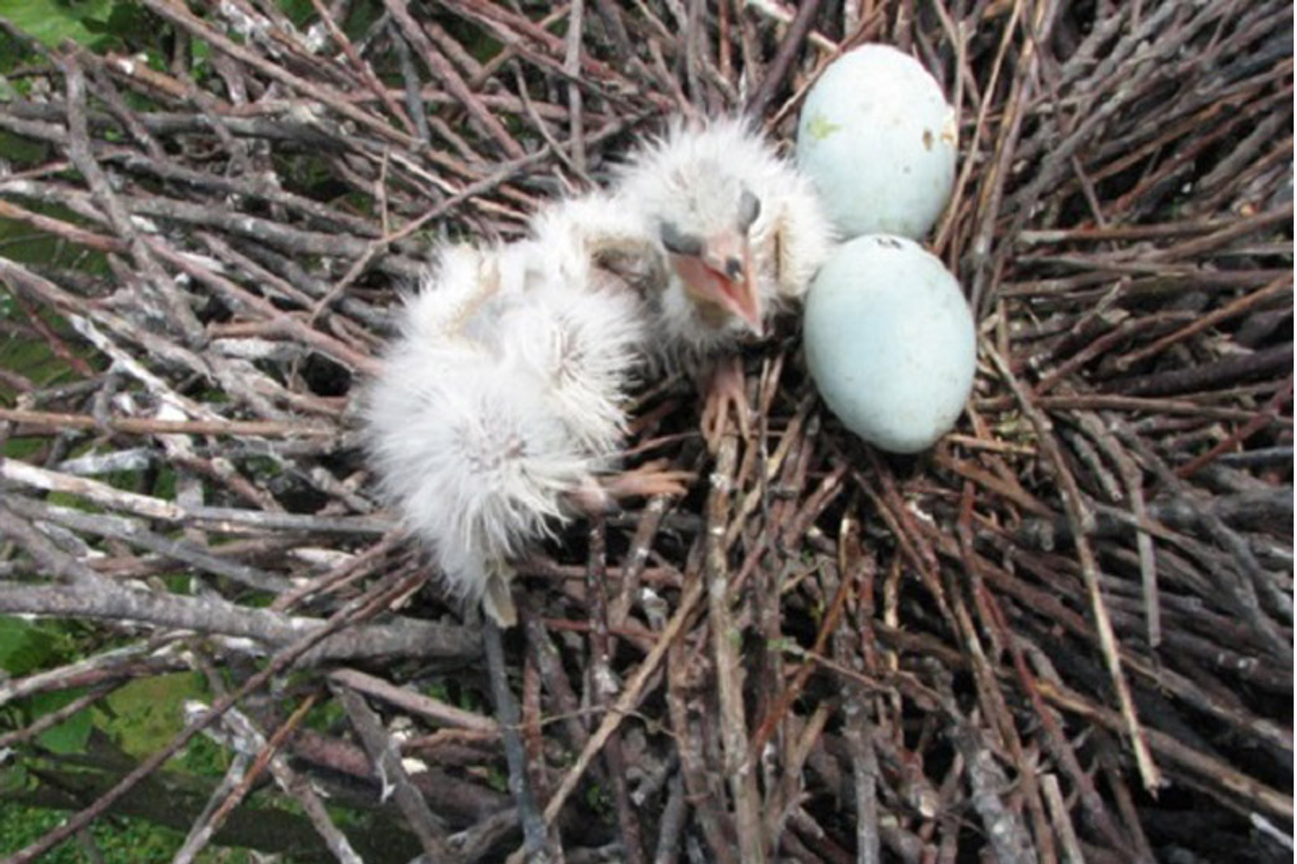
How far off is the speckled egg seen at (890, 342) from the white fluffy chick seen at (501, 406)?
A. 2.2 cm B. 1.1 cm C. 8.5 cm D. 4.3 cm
C
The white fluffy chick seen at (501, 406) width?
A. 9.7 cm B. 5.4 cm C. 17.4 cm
B
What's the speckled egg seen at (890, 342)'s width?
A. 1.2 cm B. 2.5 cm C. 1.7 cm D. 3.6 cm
D
